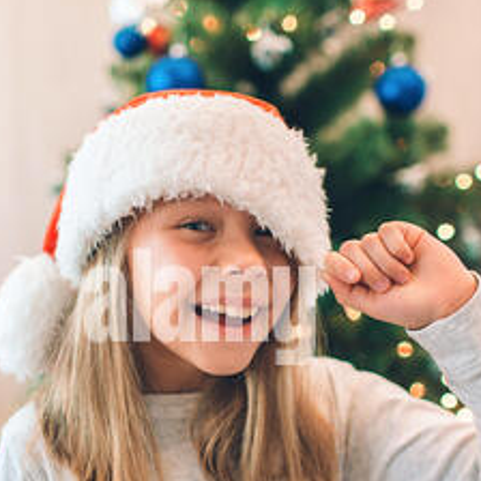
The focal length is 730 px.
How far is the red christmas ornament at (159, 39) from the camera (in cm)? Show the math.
Edge pixels: (157, 23), (157, 54)
Physical size ≈ 5.4 cm
Apparent size = 54 - 23 = 31 px
Depth = focal length * physical size / apparent size = 730 * 5.4 / 31 = 127.2 cm
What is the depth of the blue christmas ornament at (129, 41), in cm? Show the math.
Edge pixels: (112, 41), (147, 41)
Physical size ≈ 6.0 cm
Apparent size = 147 - 112 = 35 px
Depth = focal length * physical size / apparent size = 730 * 6.0 / 35 = 125.1 cm
